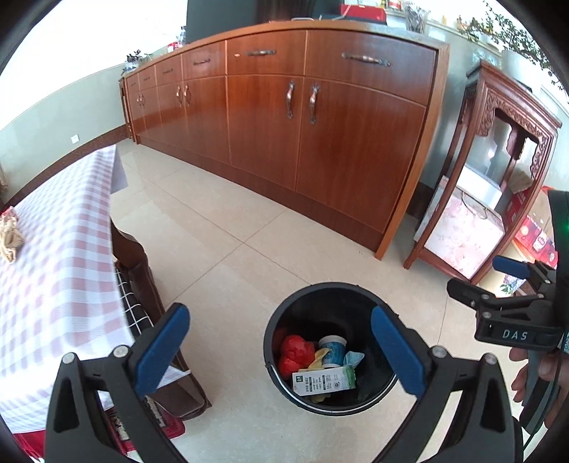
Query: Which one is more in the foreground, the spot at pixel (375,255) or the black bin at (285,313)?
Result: The black bin at (285,313), it seems.
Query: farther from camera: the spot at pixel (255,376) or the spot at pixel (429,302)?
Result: It would be the spot at pixel (429,302).
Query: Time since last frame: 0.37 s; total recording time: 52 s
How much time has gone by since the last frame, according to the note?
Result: It has been 0.37 s since the last frame.
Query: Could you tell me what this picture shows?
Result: A robot's black and blue grippers are in a tiled room with a round black tub of assorted items on the floor, a table with a checked cloth on the left, and a row of reddish-brown wooden cabinets behind.
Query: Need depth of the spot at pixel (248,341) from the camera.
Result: Estimated at 54.2 cm.
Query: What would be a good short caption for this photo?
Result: Robot grippers near a tub of items
